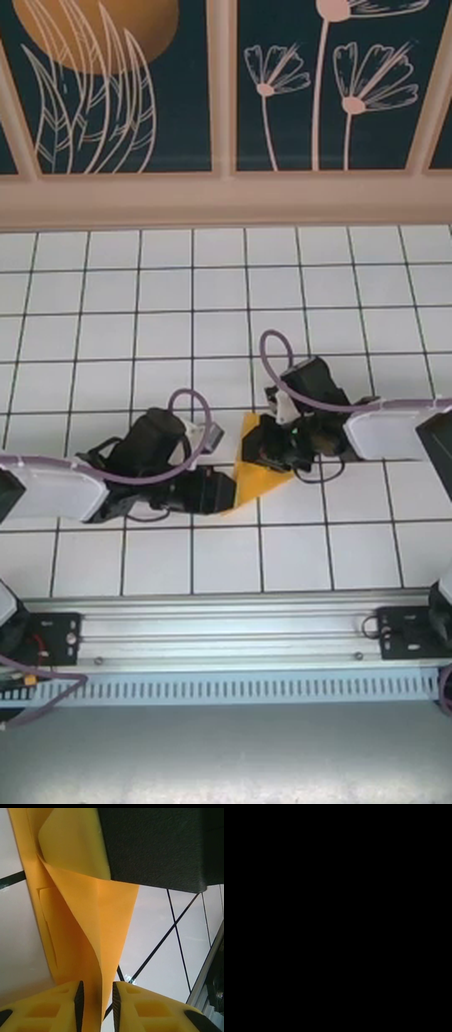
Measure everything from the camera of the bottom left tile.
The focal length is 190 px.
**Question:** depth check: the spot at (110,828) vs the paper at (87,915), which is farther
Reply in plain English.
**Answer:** It's the paper at (87,915).

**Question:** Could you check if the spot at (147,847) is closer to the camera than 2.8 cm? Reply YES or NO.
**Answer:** NO

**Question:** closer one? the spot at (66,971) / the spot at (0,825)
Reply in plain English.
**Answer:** The spot at (0,825) is the nearer one.

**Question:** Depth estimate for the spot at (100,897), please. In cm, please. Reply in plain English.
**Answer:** 11.9 cm or so.

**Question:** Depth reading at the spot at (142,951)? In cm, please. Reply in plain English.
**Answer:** The camera is 16.0 cm from the spot at (142,951).

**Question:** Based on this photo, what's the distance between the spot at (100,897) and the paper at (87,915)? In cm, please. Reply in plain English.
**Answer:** About 2.1 cm.

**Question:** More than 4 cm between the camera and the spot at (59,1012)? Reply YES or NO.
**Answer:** YES

